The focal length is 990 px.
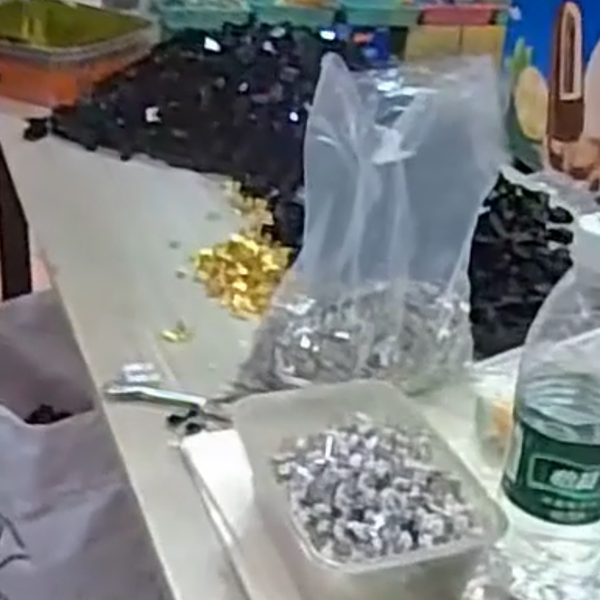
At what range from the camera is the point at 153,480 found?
25.26 inches

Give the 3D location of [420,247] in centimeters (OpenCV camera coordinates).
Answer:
(8.4, -3.7, 69.3)

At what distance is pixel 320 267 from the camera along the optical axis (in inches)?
27.11

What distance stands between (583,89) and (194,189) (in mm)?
1944

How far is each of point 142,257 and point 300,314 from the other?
0.291 metres

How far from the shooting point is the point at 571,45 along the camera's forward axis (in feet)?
9.104

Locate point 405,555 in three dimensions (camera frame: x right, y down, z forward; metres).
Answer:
(0.055, 0.133, 0.519)

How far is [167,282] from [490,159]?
1.114 ft

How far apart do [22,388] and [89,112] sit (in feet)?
1.146

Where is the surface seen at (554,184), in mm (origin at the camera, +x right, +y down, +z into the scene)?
(740, -336, 2873)

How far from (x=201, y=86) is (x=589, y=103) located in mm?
1813

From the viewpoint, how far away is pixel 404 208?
675mm

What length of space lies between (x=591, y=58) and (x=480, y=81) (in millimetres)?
2187

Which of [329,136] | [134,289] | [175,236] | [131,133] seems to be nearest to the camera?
[329,136]

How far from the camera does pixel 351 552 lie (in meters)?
0.533

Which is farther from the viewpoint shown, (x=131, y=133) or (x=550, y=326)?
(x=131, y=133)

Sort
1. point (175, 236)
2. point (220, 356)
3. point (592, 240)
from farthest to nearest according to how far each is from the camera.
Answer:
point (175, 236) > point (220, 356) > point (592, 240)

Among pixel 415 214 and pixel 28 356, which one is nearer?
pixel 415 214

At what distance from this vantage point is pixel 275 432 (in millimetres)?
620

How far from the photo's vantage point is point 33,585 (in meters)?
1.089

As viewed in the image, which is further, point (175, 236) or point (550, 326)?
point (175, 236)

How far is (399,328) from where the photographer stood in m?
0.709

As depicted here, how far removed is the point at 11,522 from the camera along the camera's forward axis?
3.458 ft
